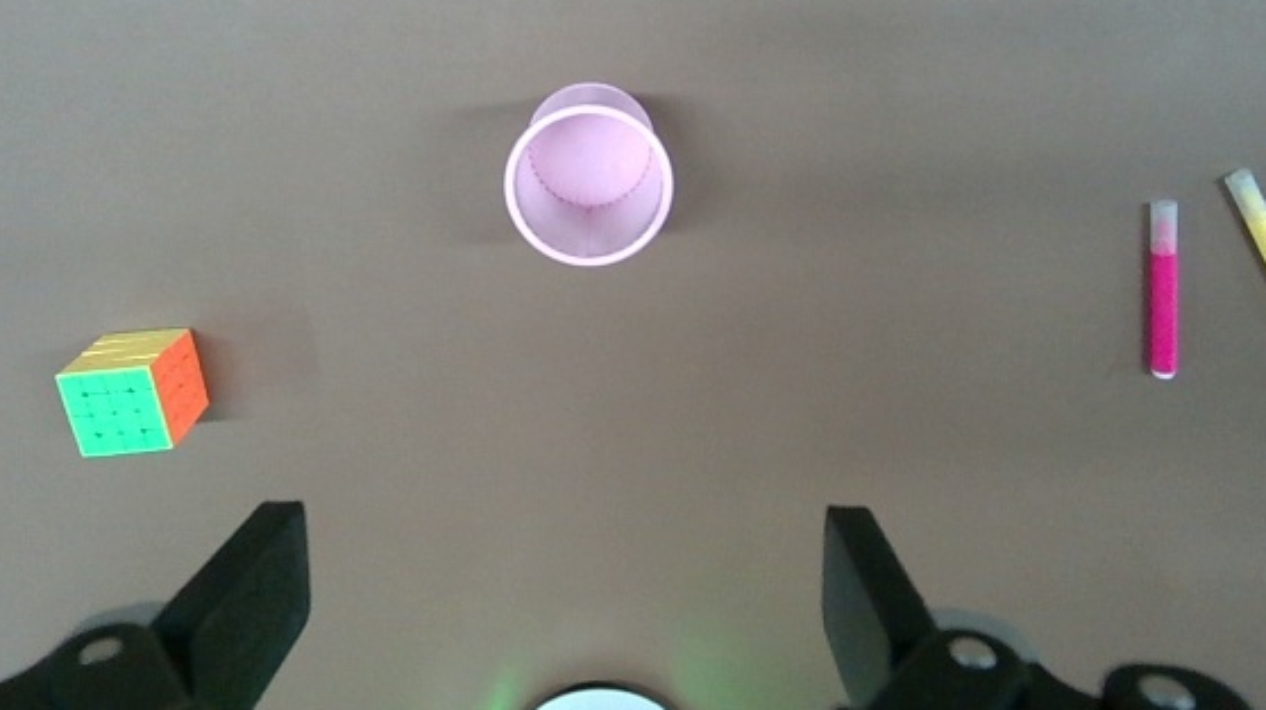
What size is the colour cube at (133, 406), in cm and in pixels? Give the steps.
Physical size ≈ 7.9 cm
Edges: (126, 334), (139, 452)
Apparent size = √((139 − 126)² + (452 − 334)²) = 119 px
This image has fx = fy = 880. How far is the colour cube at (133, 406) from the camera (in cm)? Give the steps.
Distance from the camera = focal length × physical size / apparent size = 880 × 7.9 / 119 = 58.4 cm
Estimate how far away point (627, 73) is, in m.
0.550
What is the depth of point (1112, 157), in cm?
57.9
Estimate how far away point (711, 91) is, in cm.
55.5
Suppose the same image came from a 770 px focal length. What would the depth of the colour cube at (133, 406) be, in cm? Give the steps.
Distance from the camera = focal length × physical size / apparent size = 770 × 7.9 / 119 = 51.1 cm
